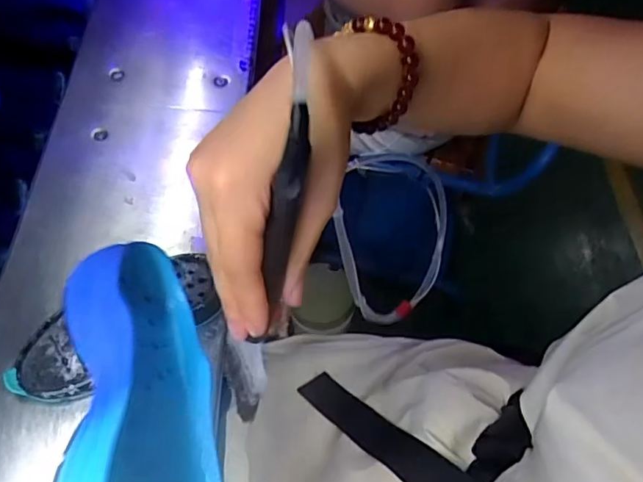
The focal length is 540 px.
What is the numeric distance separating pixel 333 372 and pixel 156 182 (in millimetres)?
295

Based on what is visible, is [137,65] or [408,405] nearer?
[408,405]

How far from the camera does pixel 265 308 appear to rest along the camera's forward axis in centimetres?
24.4

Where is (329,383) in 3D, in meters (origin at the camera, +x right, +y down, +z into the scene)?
(0.007, 0.129, 0.490)

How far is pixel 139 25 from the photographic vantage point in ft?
2.49

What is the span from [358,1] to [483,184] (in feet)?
1.23

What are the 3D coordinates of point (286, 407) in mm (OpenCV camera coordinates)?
(-31, 149, 480)

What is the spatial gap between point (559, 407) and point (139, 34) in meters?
0.71

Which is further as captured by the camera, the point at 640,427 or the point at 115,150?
the point at 115,150

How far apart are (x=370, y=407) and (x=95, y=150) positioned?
1.413 ft

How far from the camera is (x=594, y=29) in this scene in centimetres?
31.5

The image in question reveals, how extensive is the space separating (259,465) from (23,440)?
216 mm

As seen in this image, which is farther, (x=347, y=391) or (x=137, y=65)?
(x=137, y=65)

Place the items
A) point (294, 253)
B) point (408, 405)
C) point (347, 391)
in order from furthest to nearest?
point (347, 391) > point (408, 405) > point (294, 253)

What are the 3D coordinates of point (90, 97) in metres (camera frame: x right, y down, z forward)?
(-0.290, -0.180, 0.658)

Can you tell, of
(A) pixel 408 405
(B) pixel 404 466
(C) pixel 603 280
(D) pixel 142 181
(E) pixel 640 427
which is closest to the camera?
(E) pixel 640 427

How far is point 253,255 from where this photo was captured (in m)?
0.23

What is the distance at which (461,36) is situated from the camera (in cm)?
30.7

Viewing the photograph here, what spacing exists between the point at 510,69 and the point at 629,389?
0.633ft

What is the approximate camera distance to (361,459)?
15.32 inches

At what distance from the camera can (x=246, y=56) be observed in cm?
74.8

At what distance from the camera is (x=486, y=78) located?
320 millimetres

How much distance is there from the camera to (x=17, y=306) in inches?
20.28
